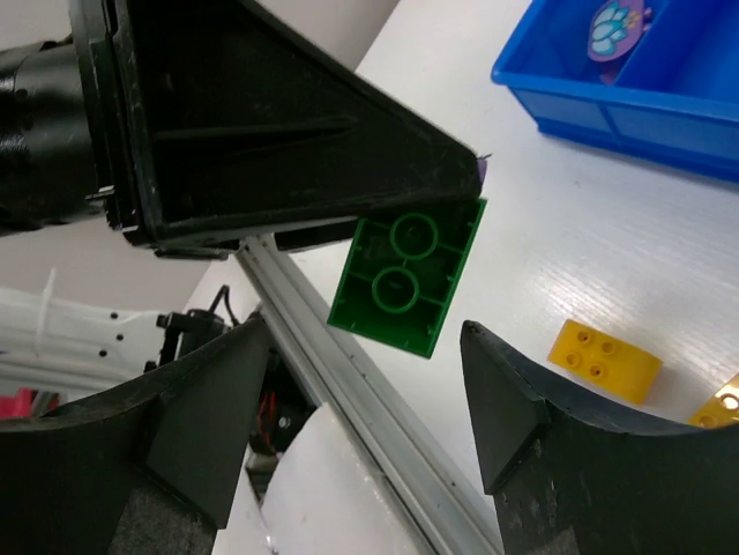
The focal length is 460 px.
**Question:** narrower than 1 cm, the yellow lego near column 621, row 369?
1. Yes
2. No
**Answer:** 2

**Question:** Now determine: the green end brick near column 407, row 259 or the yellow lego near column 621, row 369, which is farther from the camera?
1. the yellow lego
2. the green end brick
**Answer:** 1

